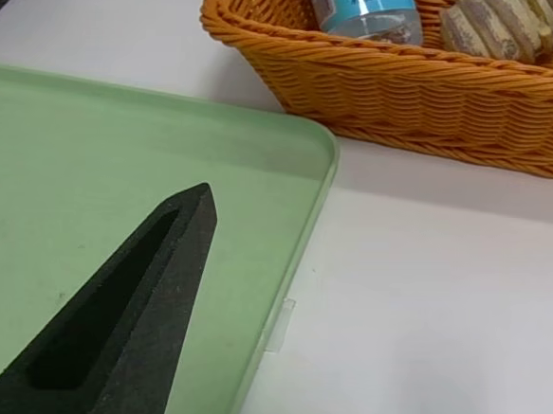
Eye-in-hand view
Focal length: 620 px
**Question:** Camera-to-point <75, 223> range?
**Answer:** The depth of point <75, 223> is 36.2 centimetres.

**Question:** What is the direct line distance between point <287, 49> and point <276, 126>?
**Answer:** The straight-line distance between point <287, 49> and point <276, 126> is 8.4 centimetres.

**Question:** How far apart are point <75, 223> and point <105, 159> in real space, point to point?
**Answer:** The straight-line distance between point <75, 223> and point <105, 159> is 5.3 centimetres.

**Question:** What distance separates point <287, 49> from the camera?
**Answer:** The camera sees point <287, 49> at a depth of 31.9 centimetres.

